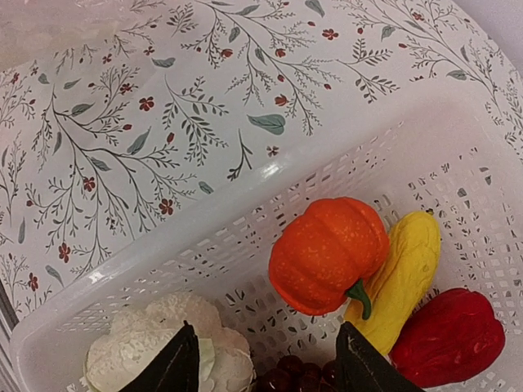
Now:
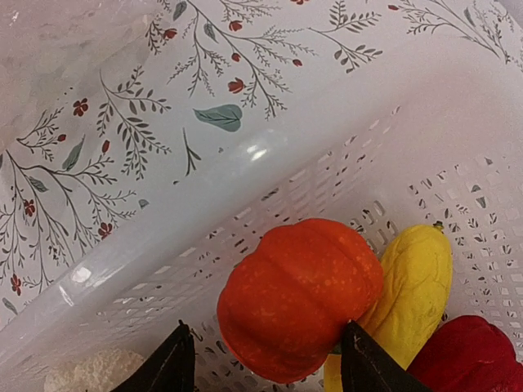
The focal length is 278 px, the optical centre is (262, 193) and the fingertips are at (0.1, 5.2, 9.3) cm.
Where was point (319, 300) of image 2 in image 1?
[345, 245]
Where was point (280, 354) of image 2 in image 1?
[316, 283]
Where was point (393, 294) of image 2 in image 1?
[397, 254]
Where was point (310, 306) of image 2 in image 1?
[340, 248]
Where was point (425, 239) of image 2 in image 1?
[419, 218]
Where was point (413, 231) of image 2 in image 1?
[410, 215]
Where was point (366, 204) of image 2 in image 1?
[376, 196]
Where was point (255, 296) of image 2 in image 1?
[305, 239]
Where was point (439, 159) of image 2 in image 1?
[430, 162]
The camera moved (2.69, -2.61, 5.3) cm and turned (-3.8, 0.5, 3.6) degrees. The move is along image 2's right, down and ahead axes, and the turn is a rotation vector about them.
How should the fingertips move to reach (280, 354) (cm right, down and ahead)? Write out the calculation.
In image 1: (316, 283)
Lens distortion: too large to triangulate
Depth by eye: about 8.9 cm
Right of the camera: about 0.7 cm
Down from the camera: about 5.9 cm
From the fingertips = (right, down, depth) - fingertips = (0.7, 5.9, 8.9) - (0.1, 5.2, 9.3) = (0.6, 0.7, -0.4) cm
Would closing now pinch that exact spot? yes
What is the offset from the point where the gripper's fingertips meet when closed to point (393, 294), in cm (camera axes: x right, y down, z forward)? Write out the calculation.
In image 1: (397, 254)
Lens distortion: significant, but it mostly cancels in the depth
Without the rotation = (397, 254) rotated by (3.8, -0.5, -3.6) degrees = (395, 226)
Shift in y = 226 - 294 = -68 px
Pixels from centre = 226 - 193 = 33 px
Depth = (focal length * move down - pixels from centre * move ahead) / shift = (278 * (-2.61) - 33 * 5.3) / (-68) = (-725.58 - 174.9) / (-68) = -900.48 / (-68) = 13.2 cm
Right of the camera: about 7.0 cm
Down from the camera: about 5.4 cm
From the fingertips = (right, down, depth) - fingertips = (7.0, 5.4, 13.2) - (0.1, 5.2, 9.3) = (6.9, 0.2, 3.9) cm
Would closing now pinch that exact spot? no
